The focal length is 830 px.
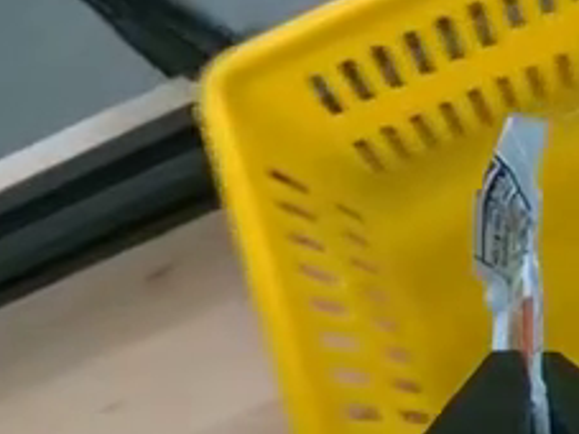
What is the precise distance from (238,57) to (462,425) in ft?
0.309

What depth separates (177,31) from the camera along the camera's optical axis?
0.194m

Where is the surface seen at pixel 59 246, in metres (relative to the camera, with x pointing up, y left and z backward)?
(-0.008, 0.057, -0.227)

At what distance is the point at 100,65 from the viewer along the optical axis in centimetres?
120.1

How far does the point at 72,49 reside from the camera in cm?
122.6

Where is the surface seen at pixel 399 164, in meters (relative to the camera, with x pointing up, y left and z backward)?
(0.012, -0.026, -0.197)

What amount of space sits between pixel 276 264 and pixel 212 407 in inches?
2.82

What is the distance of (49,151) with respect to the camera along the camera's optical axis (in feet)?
0.771

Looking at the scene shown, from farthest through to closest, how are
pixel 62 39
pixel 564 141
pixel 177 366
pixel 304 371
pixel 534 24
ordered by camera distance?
pixel 62 39
pixel 177 366
pixel 564 141
pixel 534 24
pixel 304 371

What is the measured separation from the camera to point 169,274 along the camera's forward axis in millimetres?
220

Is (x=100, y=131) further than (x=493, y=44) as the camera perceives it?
Yes

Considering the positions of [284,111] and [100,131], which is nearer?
[284,111]

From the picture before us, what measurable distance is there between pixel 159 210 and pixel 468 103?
8.6 cm

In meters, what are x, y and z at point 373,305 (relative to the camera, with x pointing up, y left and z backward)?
(-0.019, -0.018, -0.175)

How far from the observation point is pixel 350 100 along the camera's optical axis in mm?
170

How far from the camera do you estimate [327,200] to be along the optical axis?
0.179m

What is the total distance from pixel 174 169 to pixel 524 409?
14.9 cm

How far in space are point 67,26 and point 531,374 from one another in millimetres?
1231

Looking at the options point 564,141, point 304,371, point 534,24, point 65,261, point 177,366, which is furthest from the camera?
point 65,261

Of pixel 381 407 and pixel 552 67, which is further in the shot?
pixel 552 67

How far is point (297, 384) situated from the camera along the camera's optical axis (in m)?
0.135

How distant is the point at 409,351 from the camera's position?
18.1cm

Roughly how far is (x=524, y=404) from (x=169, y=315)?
142mm
